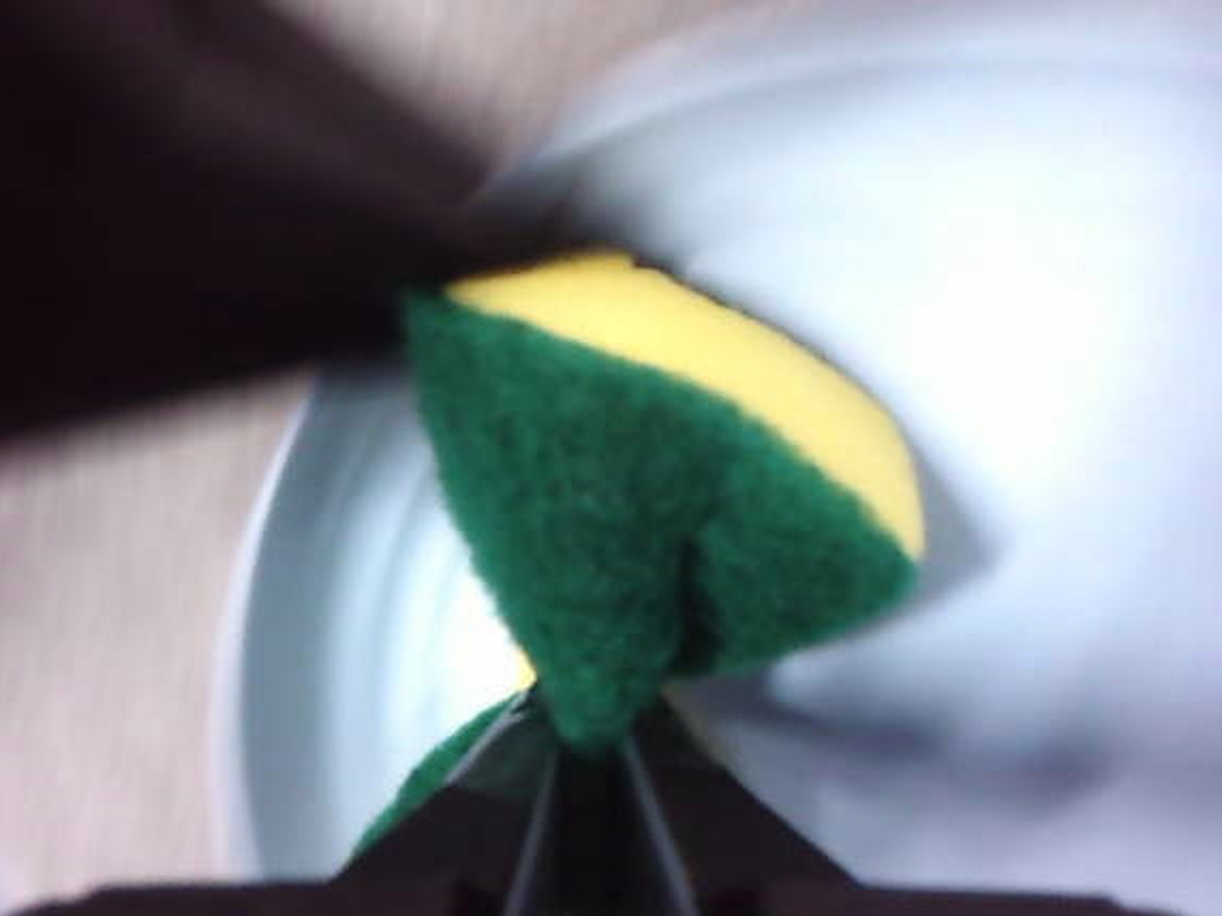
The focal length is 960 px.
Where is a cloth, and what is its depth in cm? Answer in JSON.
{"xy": [660, 493], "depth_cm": 13.7}
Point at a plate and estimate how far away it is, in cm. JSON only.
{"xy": [1086, 409], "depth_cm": 17.2}
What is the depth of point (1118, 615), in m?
0.174
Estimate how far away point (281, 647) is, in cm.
21.1
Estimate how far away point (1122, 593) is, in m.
0.173
